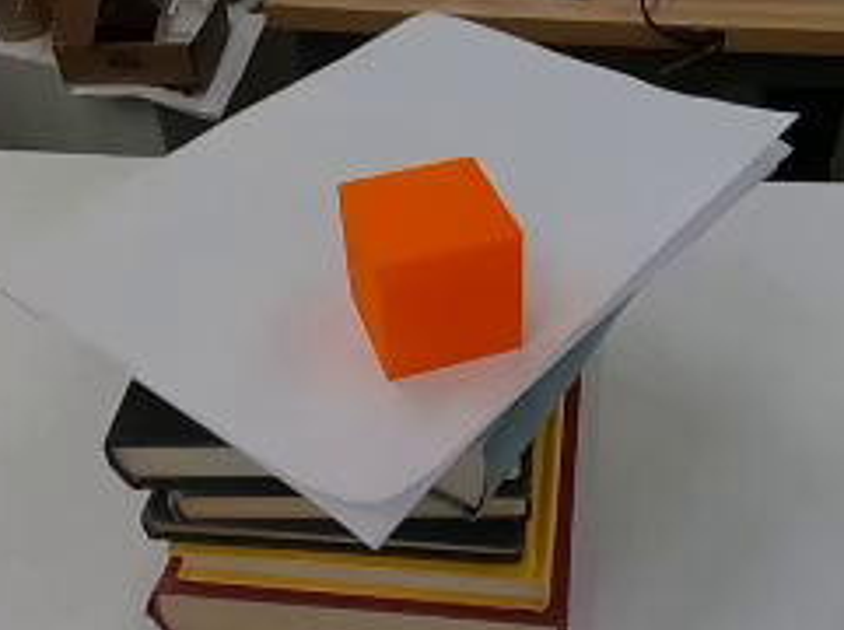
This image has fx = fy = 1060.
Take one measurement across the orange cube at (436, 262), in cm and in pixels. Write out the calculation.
Physical span ≈ 6.9 cm
Edges: (415, 166), (458, 360)
Span in pixels = √((458 − 415)² + (360 − 166)²) = 199 px
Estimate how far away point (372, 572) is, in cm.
43.8
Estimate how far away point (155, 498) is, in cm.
43.9
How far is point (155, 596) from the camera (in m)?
0.461
